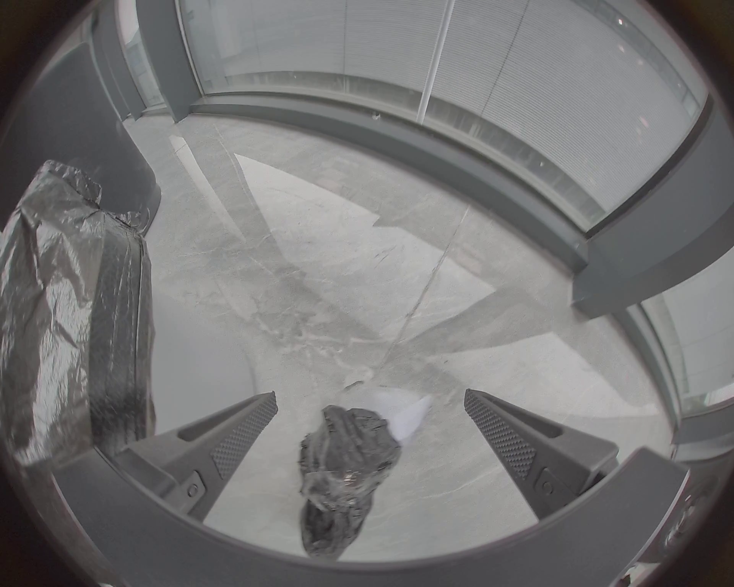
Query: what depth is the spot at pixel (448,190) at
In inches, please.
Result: Approximately 16in.
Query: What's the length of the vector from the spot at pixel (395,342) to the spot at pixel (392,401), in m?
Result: 0.09m
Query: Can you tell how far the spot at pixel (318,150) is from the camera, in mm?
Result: The camera is 452mm from the spot at pixel (318,150).
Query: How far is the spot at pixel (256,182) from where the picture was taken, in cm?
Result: About 43cm.
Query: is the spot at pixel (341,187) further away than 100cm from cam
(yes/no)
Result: No.
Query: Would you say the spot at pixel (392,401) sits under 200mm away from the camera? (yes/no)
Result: No.
